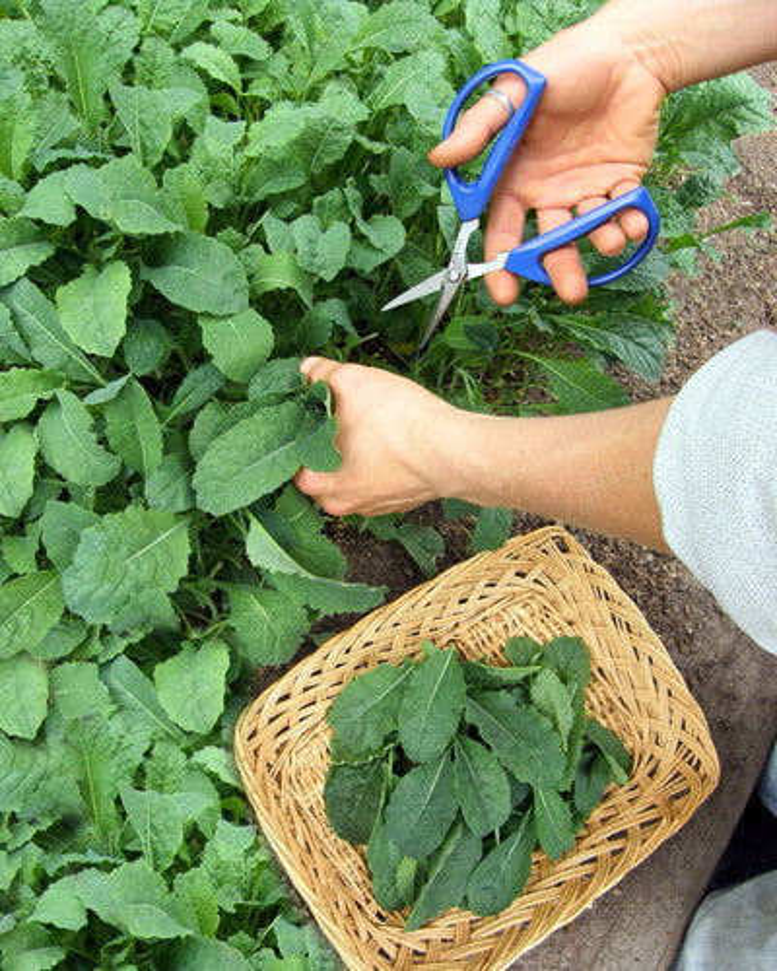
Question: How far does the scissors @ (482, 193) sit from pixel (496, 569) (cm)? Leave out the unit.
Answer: 24.2

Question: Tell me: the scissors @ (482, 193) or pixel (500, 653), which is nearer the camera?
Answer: scissors @ (482, 193)

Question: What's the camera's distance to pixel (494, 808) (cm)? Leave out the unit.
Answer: 80.2

